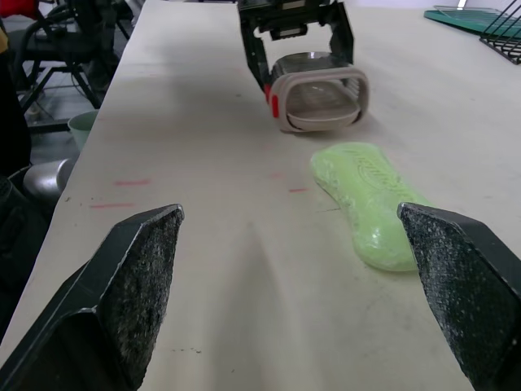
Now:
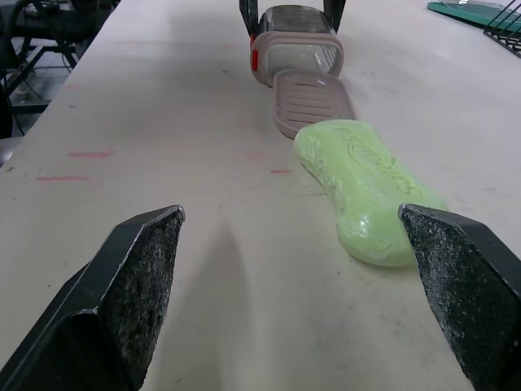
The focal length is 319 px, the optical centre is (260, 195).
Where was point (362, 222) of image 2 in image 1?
[374, 235]
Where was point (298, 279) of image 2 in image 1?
[322, 286]
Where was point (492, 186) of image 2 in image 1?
[489, 194]
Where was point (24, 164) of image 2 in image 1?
[77, 194]
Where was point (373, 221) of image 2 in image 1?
[383, 234]
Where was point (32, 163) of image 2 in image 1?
[84, 193]
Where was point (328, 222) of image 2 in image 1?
[344, 235]
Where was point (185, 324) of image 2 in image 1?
[233, 326]
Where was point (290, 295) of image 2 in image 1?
[317, 299]
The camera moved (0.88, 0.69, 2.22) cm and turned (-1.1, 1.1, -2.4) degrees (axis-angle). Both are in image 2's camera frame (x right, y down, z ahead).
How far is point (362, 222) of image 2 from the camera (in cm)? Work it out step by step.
Match in image 1: (374, 235)
Lens distortion: small
With the camera's turn undone = (374, 235) rotated by (1.1, -1.1, 2.4) degrees = (365, 233)
Shift in y = 233 − 222 = 11 px
Pixels from centre = 233 − 195 = 38 px
Depth = (focal length × move down − pixels from centre × move ahead) / shift = (319 × 0.69 − 38 × 2.22) / 11 = (220.11 − 84.36) / 11 = 135.75 / 11 = 12.3 cm
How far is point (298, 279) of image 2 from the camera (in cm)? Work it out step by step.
Match in image 1: (322, 286)
Lens distortion: small
With the camera's turn undone = (322, 286) rotated by (1.1, -1.1, 2.4) degrees = (312, 281)
Shift in x = 312 − 298 = 14 px
Pixels from centre = 312 − 260 = 52 px
Depth = (focal length × move right − pixels from centre × move ahead) / shift = (319 × 0.88 − 52 × 2.22) / 14 = (280.72 − 115.44) / 14 = 165.28 / 14 = 11.8 cm
